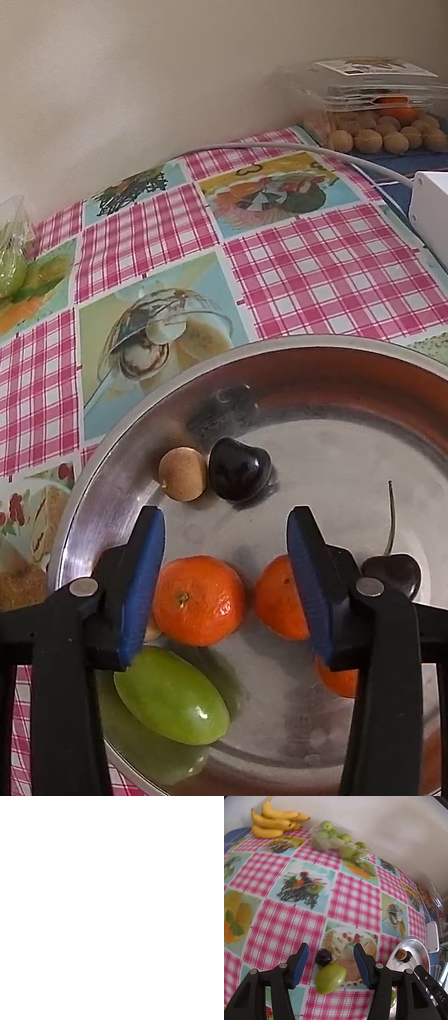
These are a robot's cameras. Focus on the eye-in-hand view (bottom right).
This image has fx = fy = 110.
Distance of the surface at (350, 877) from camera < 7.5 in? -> No
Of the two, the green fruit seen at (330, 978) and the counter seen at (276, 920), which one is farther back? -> The counter
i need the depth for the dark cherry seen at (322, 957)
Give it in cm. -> 13.9 cm
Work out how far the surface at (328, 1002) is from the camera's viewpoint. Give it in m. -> 0.125 m
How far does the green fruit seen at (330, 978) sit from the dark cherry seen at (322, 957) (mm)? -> 34 mm
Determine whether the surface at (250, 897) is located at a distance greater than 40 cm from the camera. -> No
